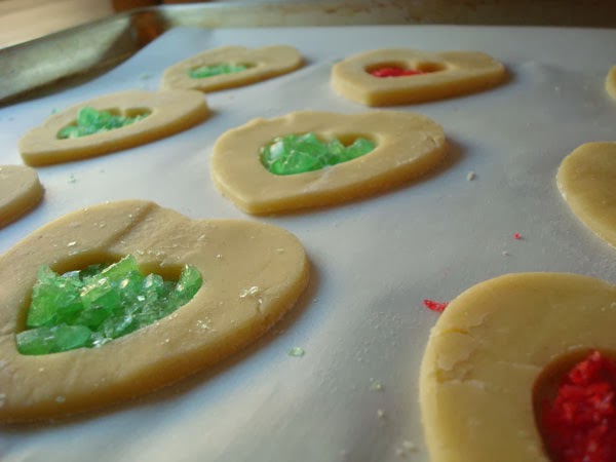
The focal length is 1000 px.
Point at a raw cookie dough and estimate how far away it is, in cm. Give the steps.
Position in the image: (335, 181)
Opposite edges: (212, 175), (446, 144)
Apparent size = √((446 - 212)² + (175 - 144)²) = 236 px
Real size ≈ 7.0 cm
Depth = focal length · real size / apparent size = 1000 · 7.0 / 236 = 29.7 cm
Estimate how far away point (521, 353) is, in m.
0.220
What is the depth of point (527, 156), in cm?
29.8
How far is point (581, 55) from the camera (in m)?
0.363
